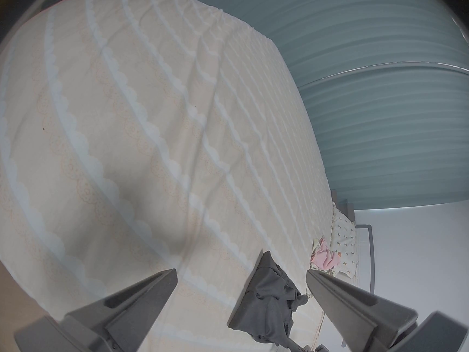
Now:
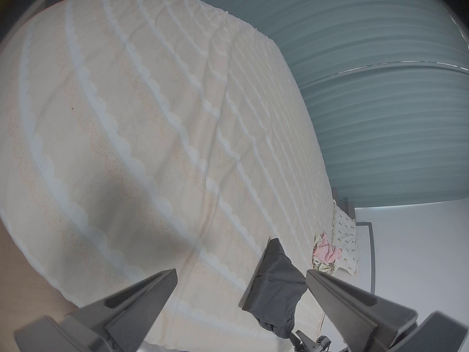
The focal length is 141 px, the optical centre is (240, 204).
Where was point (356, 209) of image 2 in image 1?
[355, 211]
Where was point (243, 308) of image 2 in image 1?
[229, 325]
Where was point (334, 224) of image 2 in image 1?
[334, 227]
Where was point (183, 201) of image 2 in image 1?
[163, 223]
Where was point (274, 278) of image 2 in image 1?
[266, 294]
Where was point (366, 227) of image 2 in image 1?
[366, 230]
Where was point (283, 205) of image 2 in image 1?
[279, 214]
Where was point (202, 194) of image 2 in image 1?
[185, 213]
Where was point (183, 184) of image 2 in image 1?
[163, 204]
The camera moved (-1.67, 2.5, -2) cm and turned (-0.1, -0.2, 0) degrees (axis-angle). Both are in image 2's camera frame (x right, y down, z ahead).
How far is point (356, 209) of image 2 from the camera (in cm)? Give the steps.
Same point in image 1: (355, 211)
Lens distortion: too large to triangulate
Depth by eye ≈ 160.8 cm
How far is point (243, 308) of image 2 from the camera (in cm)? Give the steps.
Same point in image 1: (229, 325)
Lens distortion: too large to triangulate
Depth by eye ≈ 21.9 cm
